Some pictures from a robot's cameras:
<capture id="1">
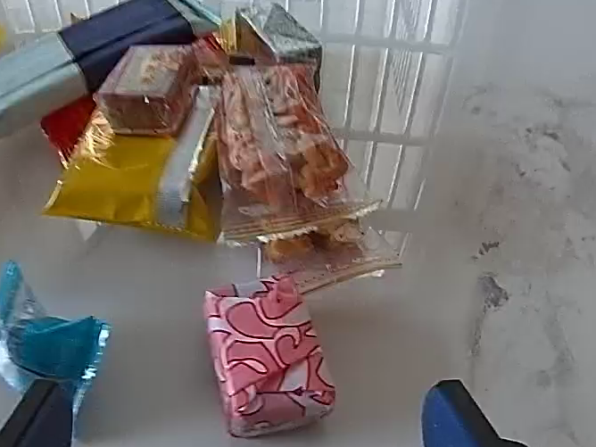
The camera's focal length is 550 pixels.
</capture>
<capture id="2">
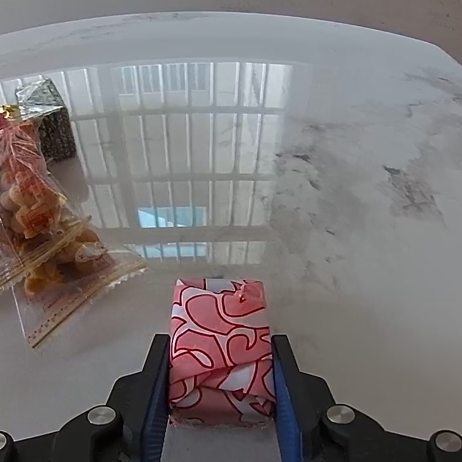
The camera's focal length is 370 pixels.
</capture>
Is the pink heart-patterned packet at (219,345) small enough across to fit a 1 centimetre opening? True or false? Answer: False
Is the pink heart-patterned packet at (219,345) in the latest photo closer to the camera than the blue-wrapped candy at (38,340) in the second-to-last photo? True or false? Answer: True
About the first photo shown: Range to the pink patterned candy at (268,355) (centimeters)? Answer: 16.5 centimetres
